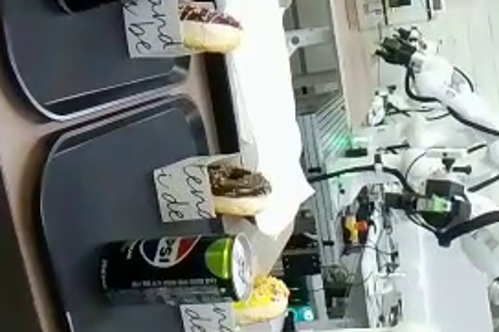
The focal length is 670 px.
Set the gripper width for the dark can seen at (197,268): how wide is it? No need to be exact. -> Edge to edge, the dark can seen at (197,268) spans 5 cm.
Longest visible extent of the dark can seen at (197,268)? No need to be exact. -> A ruler laid along the dark can seen at (197,268) would read about 12 cm.
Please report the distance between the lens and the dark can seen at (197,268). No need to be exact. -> The depth of the dark can seen at (197,268) is 46 cm.
